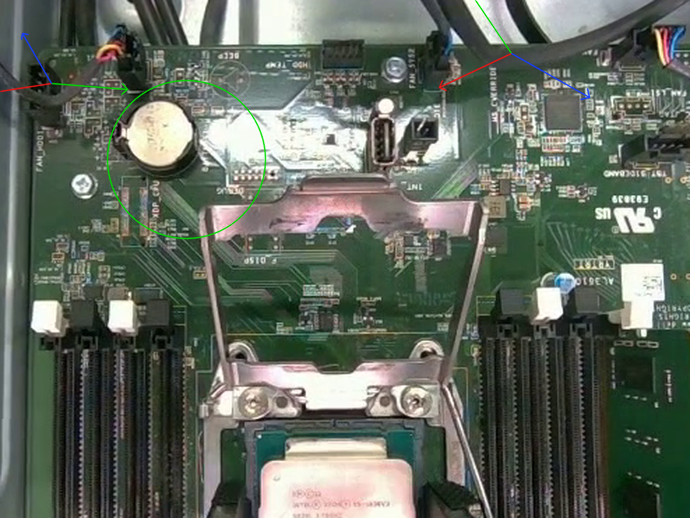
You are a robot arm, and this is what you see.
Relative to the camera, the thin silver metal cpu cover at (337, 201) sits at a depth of 16.7 centimetres.
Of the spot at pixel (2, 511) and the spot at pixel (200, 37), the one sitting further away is the spot at pixel (200, 37).
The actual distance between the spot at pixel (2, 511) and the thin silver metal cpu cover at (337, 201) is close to 12.9 centimetres.
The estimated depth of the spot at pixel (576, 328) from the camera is 16.3 centimetres.
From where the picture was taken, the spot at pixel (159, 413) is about 15.5 centimetres away.
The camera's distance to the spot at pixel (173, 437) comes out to 15.4 centimetres.
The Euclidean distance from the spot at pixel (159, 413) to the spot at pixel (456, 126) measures 12.4 centimetres.
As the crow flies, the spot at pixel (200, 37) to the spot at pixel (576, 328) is 15.1 centimetres.
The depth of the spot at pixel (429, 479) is 15.8 centimetres.
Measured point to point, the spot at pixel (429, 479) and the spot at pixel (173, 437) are 7.5 centimetres apart.
